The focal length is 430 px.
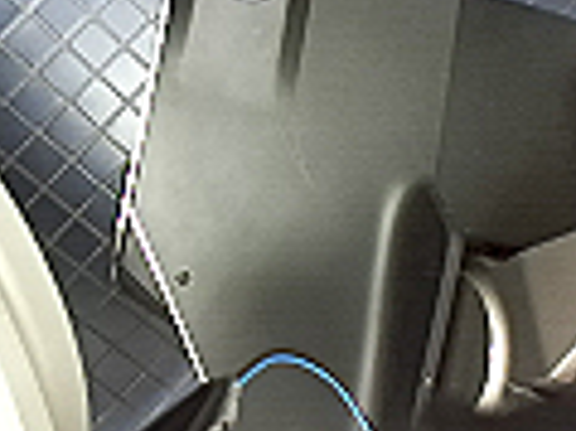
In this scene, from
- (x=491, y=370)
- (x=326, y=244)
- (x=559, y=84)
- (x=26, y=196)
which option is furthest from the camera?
(x=26, y=196)

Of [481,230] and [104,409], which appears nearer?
[481,230]

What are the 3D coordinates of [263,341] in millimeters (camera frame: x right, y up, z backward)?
(-18, -92, -313)

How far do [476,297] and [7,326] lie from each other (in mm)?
266

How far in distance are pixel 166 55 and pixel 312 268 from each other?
19.0 centimetres

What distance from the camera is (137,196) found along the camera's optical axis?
1.014 ft

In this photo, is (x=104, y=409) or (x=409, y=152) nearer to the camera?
(x=409, y=152)

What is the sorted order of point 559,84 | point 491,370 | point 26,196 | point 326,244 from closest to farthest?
1. point 491,370
2. point 326,244
3. point 559,84
4. point 26,196

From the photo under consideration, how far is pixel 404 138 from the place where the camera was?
0.354 m

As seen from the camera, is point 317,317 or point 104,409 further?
point 104,409

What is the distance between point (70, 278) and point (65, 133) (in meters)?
0.199

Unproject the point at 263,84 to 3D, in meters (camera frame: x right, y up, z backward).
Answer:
(-0.018, 0.100, -0.333)

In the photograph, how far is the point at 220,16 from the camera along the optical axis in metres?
0.325

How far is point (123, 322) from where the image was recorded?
60.7 centimetres

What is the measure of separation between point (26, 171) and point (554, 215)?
0.636m

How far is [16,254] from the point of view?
0.611 feet

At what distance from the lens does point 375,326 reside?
0.327 metres

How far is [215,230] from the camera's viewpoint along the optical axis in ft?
1.032

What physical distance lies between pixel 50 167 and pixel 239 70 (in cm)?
39.0

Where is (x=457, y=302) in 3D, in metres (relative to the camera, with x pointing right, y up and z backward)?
(0.121, -0.062, -0.305)

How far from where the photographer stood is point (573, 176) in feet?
1.361

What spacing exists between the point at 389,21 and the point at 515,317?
24.9cm

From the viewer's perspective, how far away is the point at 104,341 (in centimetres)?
60.3
